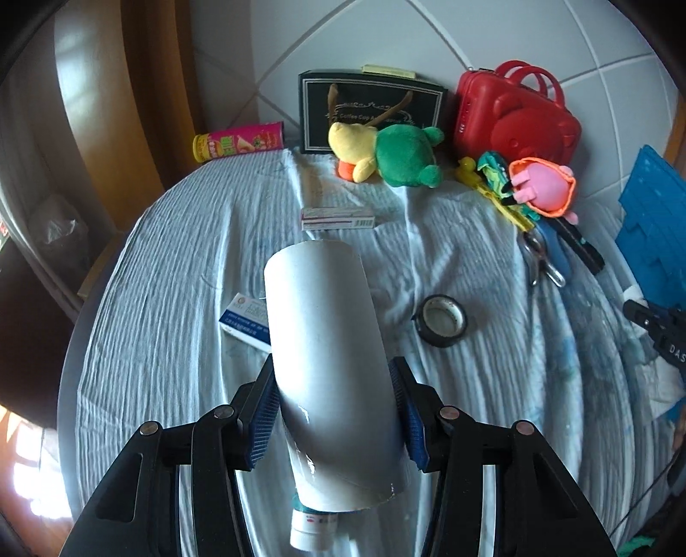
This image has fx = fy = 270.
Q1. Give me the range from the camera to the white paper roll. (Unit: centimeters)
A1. Roughly 7.5 cm from the viewpoint.

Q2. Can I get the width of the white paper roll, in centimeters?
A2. 4.2 cm wide.

